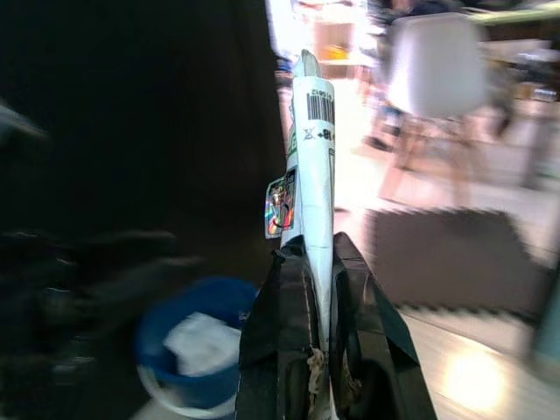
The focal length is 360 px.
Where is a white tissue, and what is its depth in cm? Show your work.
Pixel: (205, 345)
Edge pixels: (176, 357), (234, 328)
Size in pixels = √((234 − 176)² + (357 − 328)²) = 65 px
Real size ≈ 16.4 cm
Distance from the camera = focal length × real size ÷ size in pixels = 360 × 16.4 ÷ 65 = 90.8 cm
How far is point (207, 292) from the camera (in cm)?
91.1
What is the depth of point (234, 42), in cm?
87.5
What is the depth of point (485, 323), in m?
1.01
